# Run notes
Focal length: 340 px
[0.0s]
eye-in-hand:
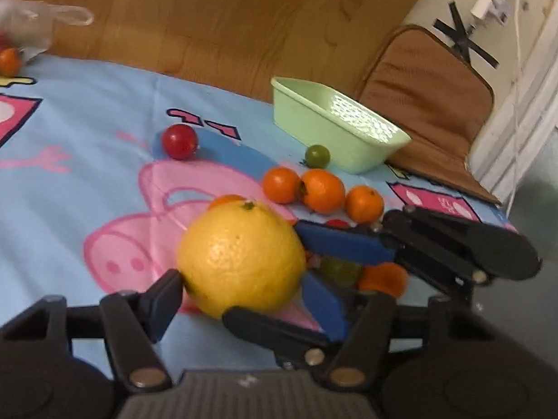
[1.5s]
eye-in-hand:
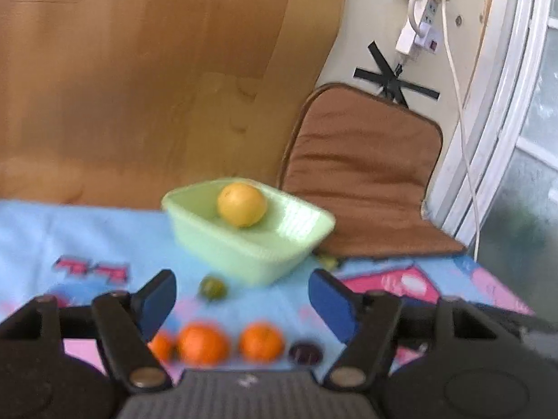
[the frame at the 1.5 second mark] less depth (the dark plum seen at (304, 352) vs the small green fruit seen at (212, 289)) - The dark plum
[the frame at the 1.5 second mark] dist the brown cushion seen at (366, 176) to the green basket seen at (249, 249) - 36.8 cm
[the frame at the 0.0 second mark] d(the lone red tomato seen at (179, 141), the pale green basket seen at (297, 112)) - 17.9 cm
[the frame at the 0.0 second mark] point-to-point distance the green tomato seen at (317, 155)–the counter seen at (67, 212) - 24.8 cm
